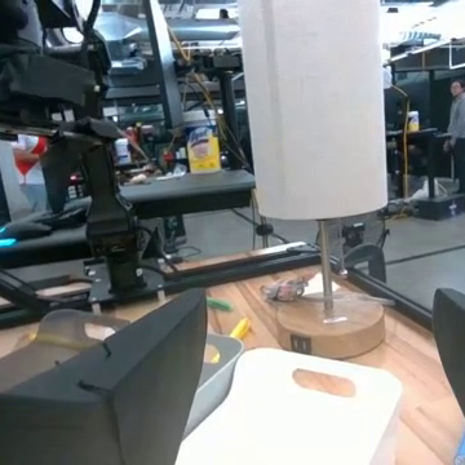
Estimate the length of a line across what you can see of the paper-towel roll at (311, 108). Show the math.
Real size ≈ 13.8 cm
Edge pixels: (248, 111), (383, 105)
Size in the image = √((383 - 248)² + (111 - 105)²) = 135 px
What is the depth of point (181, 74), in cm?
127.3
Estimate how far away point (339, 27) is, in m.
0.390
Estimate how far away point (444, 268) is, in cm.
329.7
